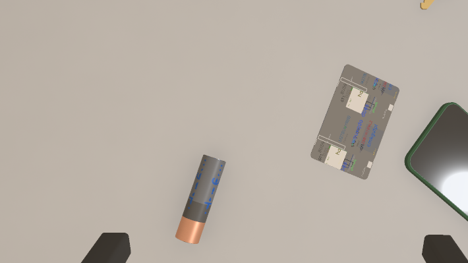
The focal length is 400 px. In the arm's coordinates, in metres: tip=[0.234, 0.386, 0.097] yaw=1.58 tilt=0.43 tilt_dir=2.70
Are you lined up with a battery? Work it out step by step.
Battery: at (200, 200)
Spot straight below the gripper: (231, 191)
Offset right in the picture ≈ -0.024 m
Offset up in the picture ≈ -0.005 m
Picture right, in the arm's axes = (cos(yaw), sin(yaw)) = (cos(1.58), sin(1.58)) = (-0.009, 1.000)
Picture up, in the arm's axes = (-sin(yaw), cos(yaw)) = (-1.000, -0.009)
Move = offset right · picture right + offset up · picture up = -0.024 · (-0.009, 1.000) + (-0.005) · (-1.000, -0.009) = (0.005, -0.024) m
New position = tip + move = (0.234, 0.386) + (0.005, -0.024) = (0.239, 0.362) m
Distance to move = √(0.005² + (-0.024)²) = 0.025 m
Lined up (within 0.02 m)? 0.025 ≥ 0.02, so no
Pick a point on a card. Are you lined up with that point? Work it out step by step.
Card: at (355, 122)
Spot straight below the gripper: (231, 191)
Offset right in the picture ≈ 0.105 m
Offset up in the picture ≈ 0.057 m
Picture right, in the arm's axes = (cos(yaw), sin(yaw)) = (cos(1.58), sin(1.58)) = (-0.009, 1.000)
Picture up, in the arm's axes = (-sin(yaw), cos(yaw)) = (-1.000, -0.009)
Move = offset right · picture right + offset up · picture up = 0.105 · (-0.009, 1.000) + 0.057 · (-1.000, -0.009) = (-0.058, 0.104) m
New position = tip + move = (0.234, 0.386) + (-0.058, 0.104) = (0.176, 0.490) m
Distance to move = √((-0.058)² + 0.104²) = 0.119 m
Lined up (within 0.02 m)? 0.119 ≥ 0.02, so no
